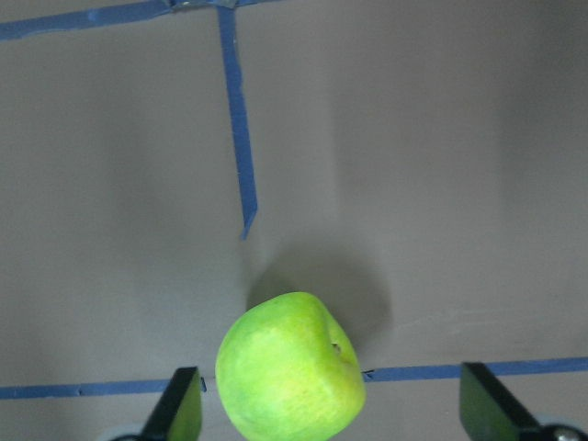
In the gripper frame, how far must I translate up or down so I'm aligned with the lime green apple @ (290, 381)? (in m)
Down: 0.025m
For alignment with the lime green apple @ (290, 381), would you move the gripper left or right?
Left
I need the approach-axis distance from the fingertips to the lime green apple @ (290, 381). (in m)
0.043m
